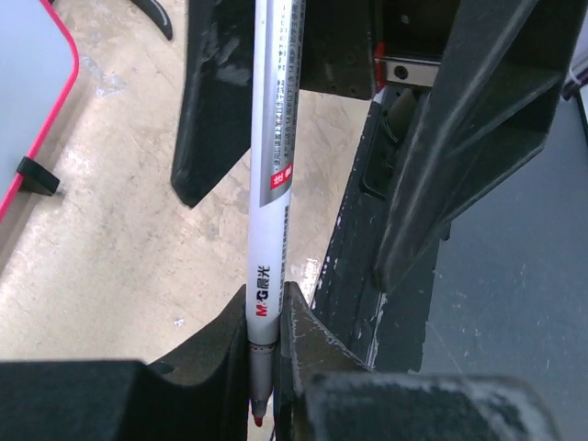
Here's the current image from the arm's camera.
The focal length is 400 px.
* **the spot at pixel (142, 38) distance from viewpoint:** 40 cm
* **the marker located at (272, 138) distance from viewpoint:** 9 cm
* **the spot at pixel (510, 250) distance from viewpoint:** 45 cm
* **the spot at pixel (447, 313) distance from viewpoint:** 38 cm
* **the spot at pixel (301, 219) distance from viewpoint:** 38 cm
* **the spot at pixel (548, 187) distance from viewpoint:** 52 cm
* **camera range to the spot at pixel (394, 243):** 10 cm
